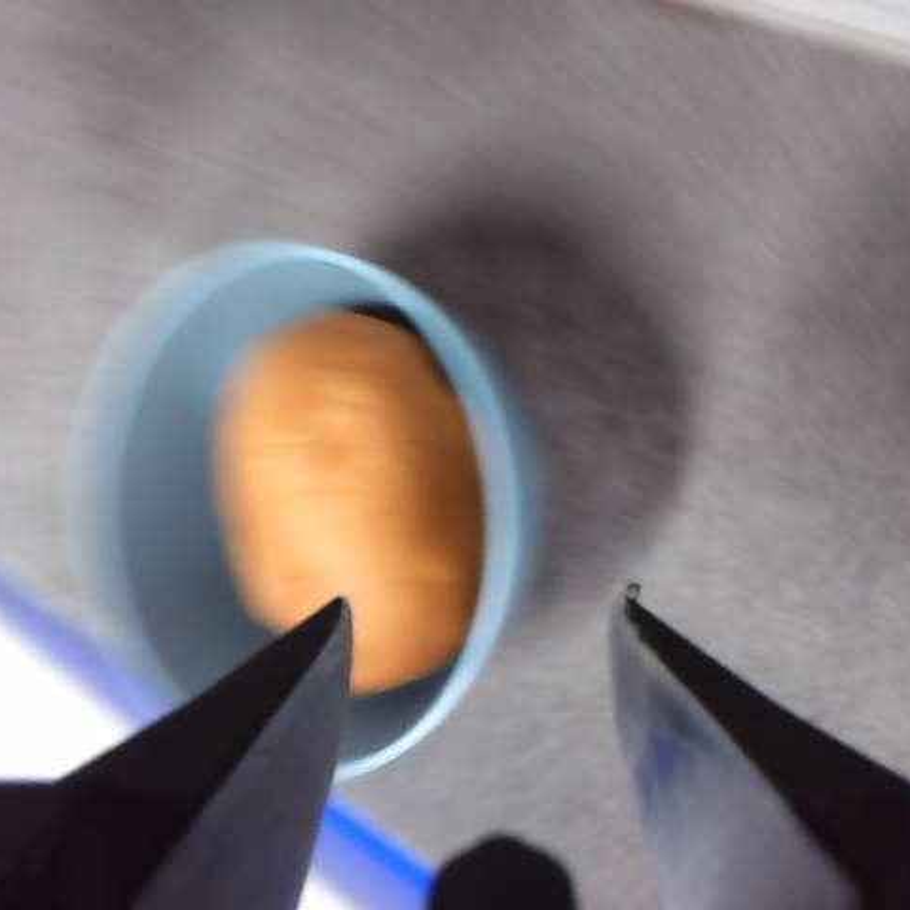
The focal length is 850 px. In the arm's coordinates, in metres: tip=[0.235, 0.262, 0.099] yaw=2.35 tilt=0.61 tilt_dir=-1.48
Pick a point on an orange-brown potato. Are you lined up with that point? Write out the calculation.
Orange-brown potato: at (347, 474)
Where the gripper would land if it went straight down: (649, 562)
Gap right in the picture ≈ -0.050 m
Gap up in the picture ≈ 0.021 m
Picture right, in the arm's axes = (cos(yaw), sin(yaw)) = (cos(2.35), sin(2.35)) = (-0.703, 0.711)
Picture up, in the arm's axes = (-sin(yaw), cos(yaw)) = (-0.711, -0.703)
Move = gap right * picture right + gap up * picture up = -0.050 * (-0.703, 0.711) + 0.021 * (-0.711, -0.703) = (0.020, -0.050) m
Goal = tip + move = (0.235, 0.262) + (0.020, -0.050) = (0.255, 0.212) m
Distance to move = sqrt(0.020^2 + (-0.050)^2) = 0.054 m
Lined up (within 0.02 m)? 0.054 >= 0.02, so no
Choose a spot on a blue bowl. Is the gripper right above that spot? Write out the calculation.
Blue bowl: at (148, 541)
Where the gripper would land if it went straight down: (649, 562)
Gap right in the picture ≈ -0.126 m
Gap up in the picture ≈ 0.001 m
Picture right, in the arm's axes = (cos(yaw), sin(yaw)) = (cos(2.35), sin(2.35)) = (-0.703, 0.711)
Picture up, in the arm's axes = (-sin(yaw), cos(yaw)) = (-0.711, -0.703)
Move = gap right * picture right + gap up * picture up = -0.126 * (-0.703, 0.711) + 0.001 * (-0.711, -0.703) = (0.088, -0.090) m
Goal = tip + move = (0.235, 0.262) + (0.088, -0.090) = (0.323, 0.172) m
Distance to move = sqrt(0.088^2 + (-0.090)^2) = 0.126 m
Lined up (within 0.02 m)? 0.126 >= 0.02, so no
